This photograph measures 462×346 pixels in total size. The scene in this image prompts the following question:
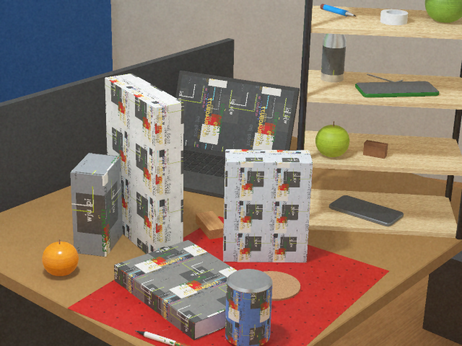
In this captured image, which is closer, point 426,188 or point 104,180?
point 104,180

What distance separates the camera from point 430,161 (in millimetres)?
1898

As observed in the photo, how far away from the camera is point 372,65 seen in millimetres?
4242

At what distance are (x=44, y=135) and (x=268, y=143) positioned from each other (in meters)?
0.52

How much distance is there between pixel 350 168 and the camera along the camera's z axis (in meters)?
1.87

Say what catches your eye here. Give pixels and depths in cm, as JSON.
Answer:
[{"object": "can", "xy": [248, 308], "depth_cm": 149.2}]

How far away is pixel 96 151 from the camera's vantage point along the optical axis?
2192 millimetres

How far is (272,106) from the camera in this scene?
2208 millimetres

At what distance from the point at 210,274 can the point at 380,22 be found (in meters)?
0.58

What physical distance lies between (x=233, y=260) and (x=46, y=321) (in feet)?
2.10

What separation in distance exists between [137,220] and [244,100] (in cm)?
53.6

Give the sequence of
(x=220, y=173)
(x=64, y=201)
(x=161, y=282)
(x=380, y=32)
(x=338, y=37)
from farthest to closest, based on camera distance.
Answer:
(x=220, y=173), (x=64, y=201), (x=338, y=37), (x=380, y=32), (x=161, y=282)

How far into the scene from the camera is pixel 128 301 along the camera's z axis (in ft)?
5.42

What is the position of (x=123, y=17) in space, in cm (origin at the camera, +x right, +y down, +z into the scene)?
(-52.0, -75.0, 455.7)

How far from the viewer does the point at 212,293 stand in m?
1.62

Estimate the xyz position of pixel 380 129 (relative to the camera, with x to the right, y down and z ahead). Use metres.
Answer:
(0.684, -0.201, 4.340)

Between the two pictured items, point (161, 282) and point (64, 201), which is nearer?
point (161, 282)

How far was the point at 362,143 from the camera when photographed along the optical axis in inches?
77.99
